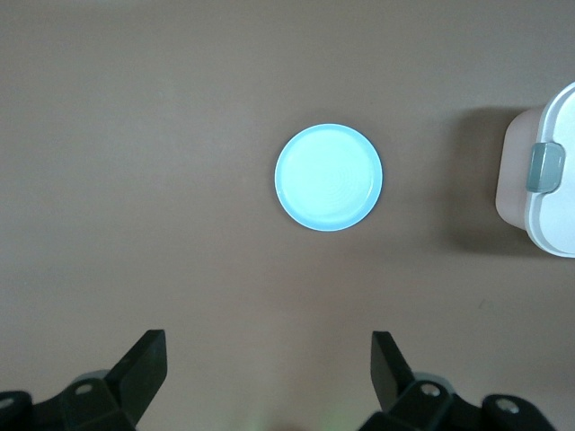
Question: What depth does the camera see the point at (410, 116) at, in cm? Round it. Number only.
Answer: 60

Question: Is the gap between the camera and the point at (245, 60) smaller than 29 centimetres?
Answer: no

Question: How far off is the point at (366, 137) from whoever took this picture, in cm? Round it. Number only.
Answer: 61

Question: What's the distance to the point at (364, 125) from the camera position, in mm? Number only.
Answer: 603

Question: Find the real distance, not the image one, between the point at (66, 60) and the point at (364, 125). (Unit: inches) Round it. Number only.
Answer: 21

